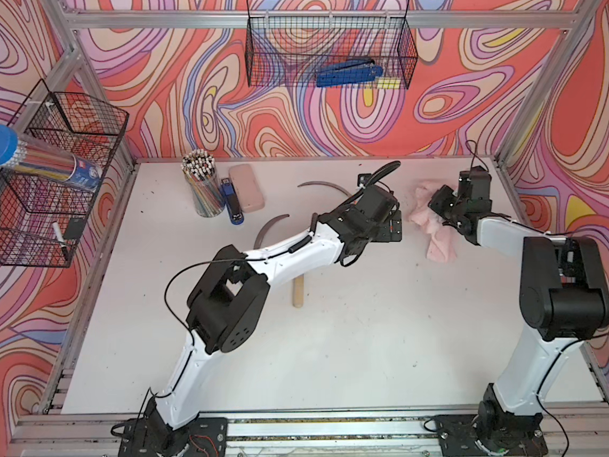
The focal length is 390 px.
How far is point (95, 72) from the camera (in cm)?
101.6
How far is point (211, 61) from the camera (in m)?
1.02
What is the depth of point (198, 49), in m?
0.99
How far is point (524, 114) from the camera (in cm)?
112.2
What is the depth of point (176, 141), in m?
1.21
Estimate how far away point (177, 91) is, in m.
1.08
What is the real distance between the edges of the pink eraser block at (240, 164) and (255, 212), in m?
0.17
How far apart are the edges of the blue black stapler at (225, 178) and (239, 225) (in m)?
0.15
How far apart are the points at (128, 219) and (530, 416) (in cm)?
102.9
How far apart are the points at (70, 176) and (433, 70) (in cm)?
89.3
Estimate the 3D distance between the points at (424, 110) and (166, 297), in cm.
90.5
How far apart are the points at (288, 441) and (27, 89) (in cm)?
85.6
